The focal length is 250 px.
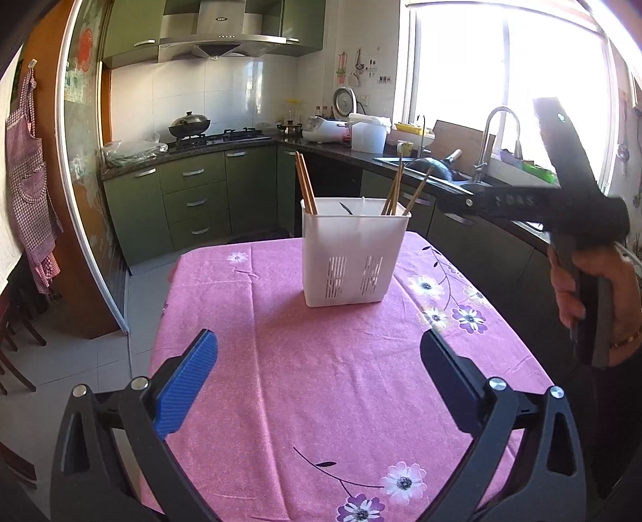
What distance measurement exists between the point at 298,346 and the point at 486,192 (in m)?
0.28

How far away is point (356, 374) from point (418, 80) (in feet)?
6.00

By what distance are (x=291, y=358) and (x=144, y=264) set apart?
5.766ft

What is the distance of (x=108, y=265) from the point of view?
3.436 ft

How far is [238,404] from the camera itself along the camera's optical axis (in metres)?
0.24

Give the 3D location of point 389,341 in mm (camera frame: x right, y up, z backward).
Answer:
(103, -113, -335)

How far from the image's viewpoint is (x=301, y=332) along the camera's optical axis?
0.34m

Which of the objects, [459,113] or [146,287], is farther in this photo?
[146,287]

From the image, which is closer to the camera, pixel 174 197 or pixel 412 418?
pixel 412 418

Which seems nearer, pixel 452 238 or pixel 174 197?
pixel 452 238

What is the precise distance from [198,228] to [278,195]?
670mm

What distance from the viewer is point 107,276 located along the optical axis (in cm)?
100.4

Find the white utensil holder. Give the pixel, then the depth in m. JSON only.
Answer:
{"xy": [353, 257], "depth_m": 0.337}

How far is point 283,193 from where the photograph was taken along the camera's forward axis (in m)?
1.80

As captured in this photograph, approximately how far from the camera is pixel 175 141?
1554 millimetres

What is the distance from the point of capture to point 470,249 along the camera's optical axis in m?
0.75

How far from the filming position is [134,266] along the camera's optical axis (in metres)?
1.48

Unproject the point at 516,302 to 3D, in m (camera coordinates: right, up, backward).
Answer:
(0.670, -0.130, -0.629)

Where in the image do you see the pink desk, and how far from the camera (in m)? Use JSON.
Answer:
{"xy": [321, 382], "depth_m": 0.279}
